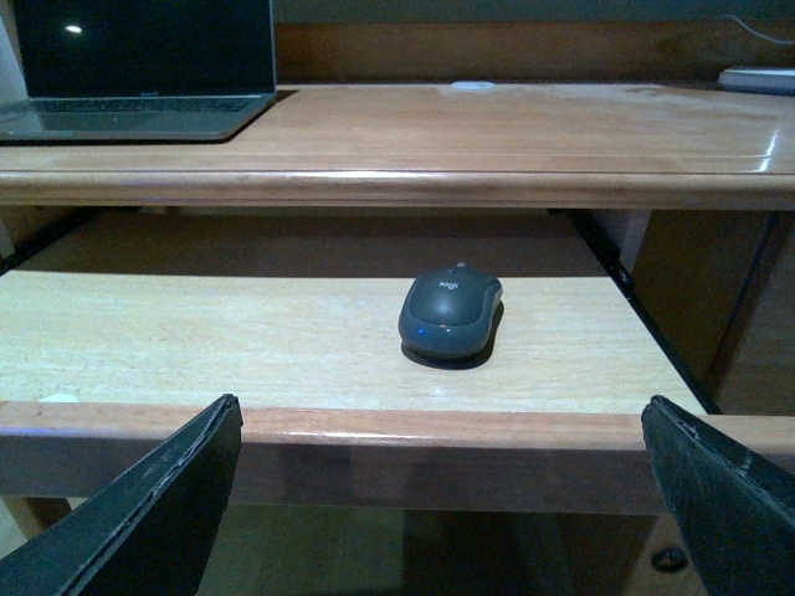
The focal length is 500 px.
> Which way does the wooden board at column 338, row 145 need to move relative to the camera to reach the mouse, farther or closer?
closer
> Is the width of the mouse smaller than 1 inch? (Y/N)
N.
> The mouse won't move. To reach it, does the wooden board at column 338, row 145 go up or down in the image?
down
